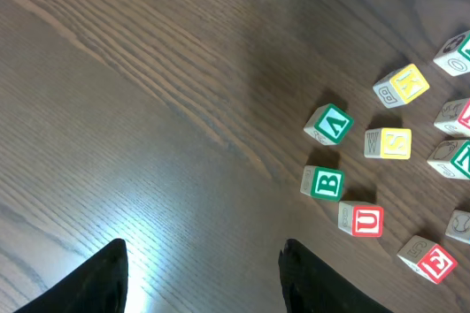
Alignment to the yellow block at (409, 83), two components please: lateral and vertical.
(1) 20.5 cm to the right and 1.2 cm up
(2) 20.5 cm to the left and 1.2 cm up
1
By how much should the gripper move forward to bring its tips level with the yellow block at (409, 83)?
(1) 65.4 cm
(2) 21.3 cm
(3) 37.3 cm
2
